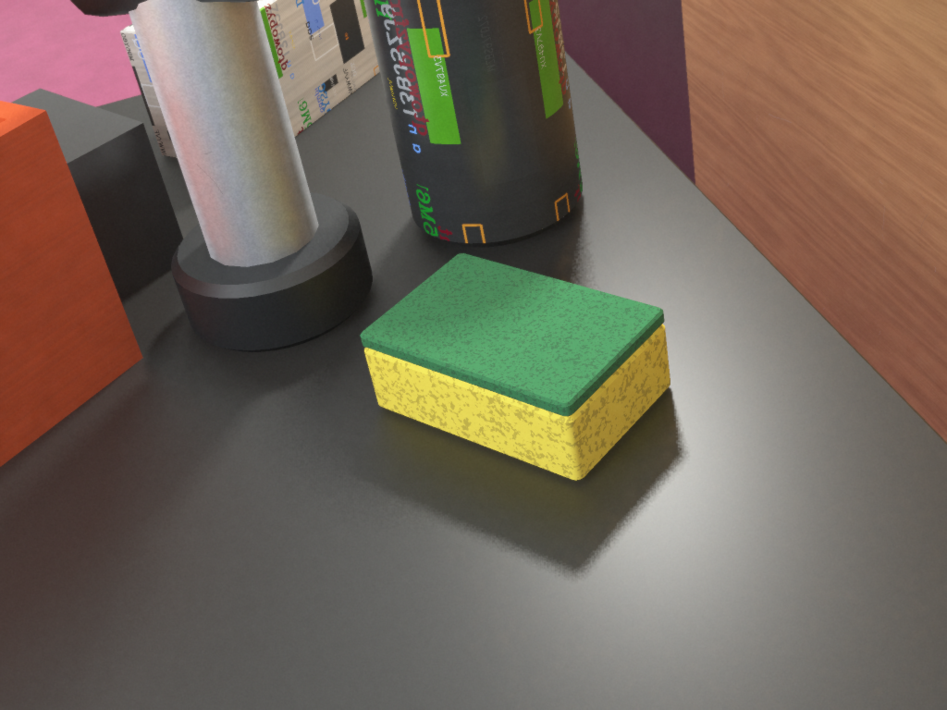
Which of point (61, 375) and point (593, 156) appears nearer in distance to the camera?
point (61, 375)

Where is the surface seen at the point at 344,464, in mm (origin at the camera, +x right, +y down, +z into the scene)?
(-49, 41, 494)

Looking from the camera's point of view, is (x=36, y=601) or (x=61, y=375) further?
(x=61, y=375)

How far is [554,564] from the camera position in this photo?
1.423 feet

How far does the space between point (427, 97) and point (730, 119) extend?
38.0 centimetres

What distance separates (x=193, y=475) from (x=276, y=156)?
13.4 centimetres

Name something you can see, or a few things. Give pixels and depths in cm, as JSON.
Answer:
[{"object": "sponge", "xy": [520, 362], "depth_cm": 46.6}]

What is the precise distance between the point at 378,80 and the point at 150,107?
0.136 meters

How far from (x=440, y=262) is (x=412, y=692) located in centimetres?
24.7

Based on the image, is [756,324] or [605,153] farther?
[605,153]

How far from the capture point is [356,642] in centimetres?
42.1

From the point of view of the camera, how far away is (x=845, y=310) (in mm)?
795

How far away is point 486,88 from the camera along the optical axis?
550mm

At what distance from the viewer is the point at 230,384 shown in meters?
0.549

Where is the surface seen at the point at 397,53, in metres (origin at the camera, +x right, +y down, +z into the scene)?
(-0.032, -0.127, 0.553)

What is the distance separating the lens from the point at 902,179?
0.679 metres

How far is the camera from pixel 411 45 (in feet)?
1.788

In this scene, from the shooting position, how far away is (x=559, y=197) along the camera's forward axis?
59.5 centimetres
